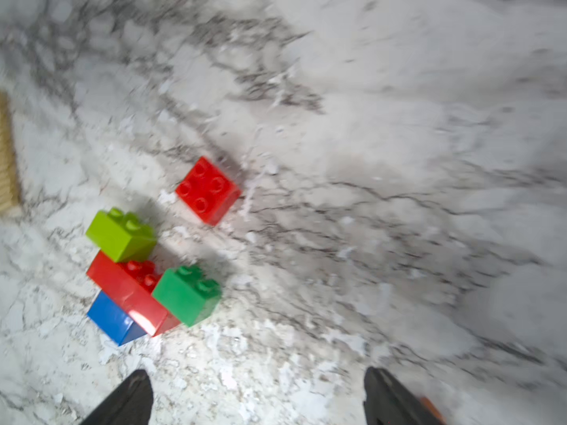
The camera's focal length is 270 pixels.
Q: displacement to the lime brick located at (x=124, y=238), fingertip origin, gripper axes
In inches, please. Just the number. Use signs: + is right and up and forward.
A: [-3.3, 0.4, 3.6]
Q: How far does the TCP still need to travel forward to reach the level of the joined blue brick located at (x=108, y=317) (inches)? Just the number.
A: 2.7
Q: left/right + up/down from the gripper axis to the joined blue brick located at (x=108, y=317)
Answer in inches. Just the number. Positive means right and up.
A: [-3.7, -1.3]
